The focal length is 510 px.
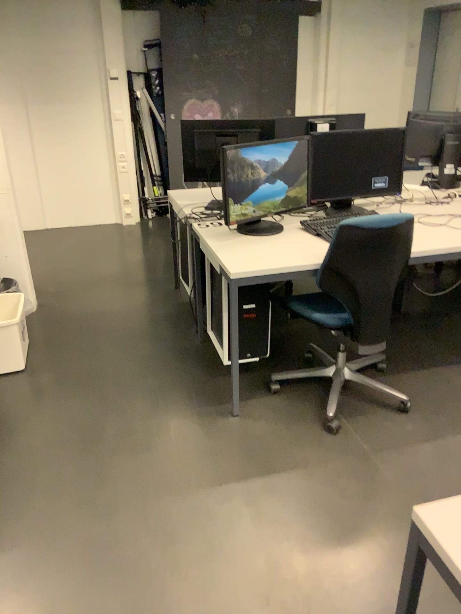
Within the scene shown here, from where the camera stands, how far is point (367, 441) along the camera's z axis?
2.23m

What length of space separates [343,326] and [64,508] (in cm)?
137

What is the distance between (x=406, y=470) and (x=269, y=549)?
68 centimetres

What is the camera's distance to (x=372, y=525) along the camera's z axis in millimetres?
1818

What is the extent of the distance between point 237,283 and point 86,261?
2607 millimetres

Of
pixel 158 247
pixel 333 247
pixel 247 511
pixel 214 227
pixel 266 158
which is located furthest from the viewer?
pixel 158 247

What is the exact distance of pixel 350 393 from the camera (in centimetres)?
257

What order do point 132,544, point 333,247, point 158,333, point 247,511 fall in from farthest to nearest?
point 158,333 → point 333,247 → point 247,511 → point 132,544

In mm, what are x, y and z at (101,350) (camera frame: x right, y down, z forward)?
(-752, 292, 2984)

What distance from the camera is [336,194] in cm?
279

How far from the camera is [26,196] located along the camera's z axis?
4.14 m

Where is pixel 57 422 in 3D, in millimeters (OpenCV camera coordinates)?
(-799, 567, 2375)

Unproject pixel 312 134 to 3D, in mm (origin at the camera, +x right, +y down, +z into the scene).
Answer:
(440, -884, 2719)

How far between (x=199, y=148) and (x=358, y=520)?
2178 mm

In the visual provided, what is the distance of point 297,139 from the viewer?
271 centimetres

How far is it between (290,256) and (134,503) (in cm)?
119

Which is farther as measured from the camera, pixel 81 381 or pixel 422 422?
pixel 81 381

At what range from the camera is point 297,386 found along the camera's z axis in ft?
8.66

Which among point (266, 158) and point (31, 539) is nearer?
point (31, 539)

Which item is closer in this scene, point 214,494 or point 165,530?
point 165,530

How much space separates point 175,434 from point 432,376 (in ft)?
4.58

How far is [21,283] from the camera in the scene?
3270 mm

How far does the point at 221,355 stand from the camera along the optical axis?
272 cm
